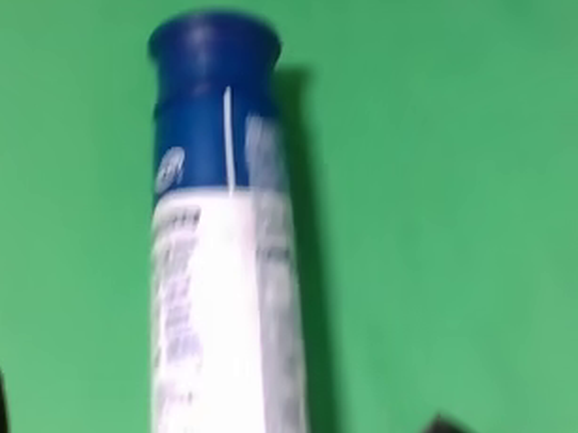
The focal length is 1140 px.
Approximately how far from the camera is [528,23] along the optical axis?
459 millimetres

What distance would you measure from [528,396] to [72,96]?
204mm

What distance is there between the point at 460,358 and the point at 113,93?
168mm

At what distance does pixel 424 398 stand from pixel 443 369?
12mm

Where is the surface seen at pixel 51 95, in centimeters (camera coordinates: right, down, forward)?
(-9.2, -4.7, 44.7)

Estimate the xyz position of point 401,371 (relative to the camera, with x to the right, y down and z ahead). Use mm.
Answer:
(39, 53, 397)

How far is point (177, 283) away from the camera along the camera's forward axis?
15.01 inches

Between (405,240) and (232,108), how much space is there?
0.08 meters

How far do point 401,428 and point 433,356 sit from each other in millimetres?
27

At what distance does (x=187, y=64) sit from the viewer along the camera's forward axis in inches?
16.19

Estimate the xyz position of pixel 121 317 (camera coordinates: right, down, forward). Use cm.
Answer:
(-5.9, 3.5, 40.7)

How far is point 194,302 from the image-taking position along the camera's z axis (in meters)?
0.38

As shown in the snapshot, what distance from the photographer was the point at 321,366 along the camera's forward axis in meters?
0.40

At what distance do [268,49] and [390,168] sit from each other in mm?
64

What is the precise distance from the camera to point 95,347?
403mm

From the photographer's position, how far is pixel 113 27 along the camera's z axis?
18.18 inches

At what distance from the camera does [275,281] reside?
0.39 m

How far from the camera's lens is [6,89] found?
44.9 cm
